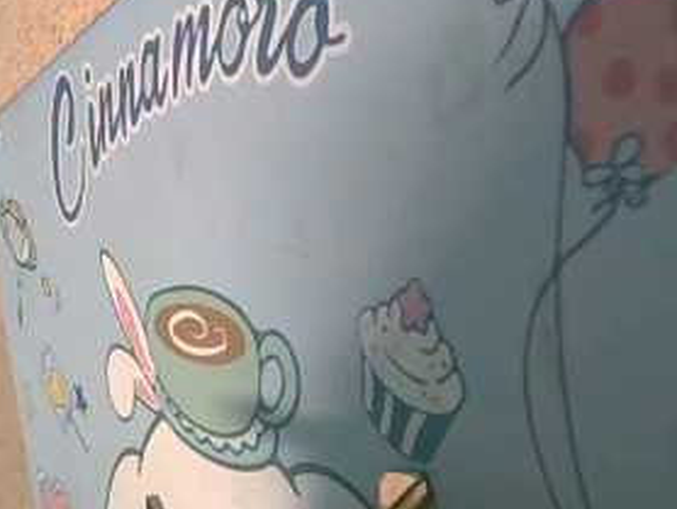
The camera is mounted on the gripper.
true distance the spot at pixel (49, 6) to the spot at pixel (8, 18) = 5.5 centimetres.
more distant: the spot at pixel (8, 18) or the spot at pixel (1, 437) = The spot at pixel (1, 437).
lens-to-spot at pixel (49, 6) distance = 35.6 centimetres.
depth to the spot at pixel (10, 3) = 39.4 centimetres.
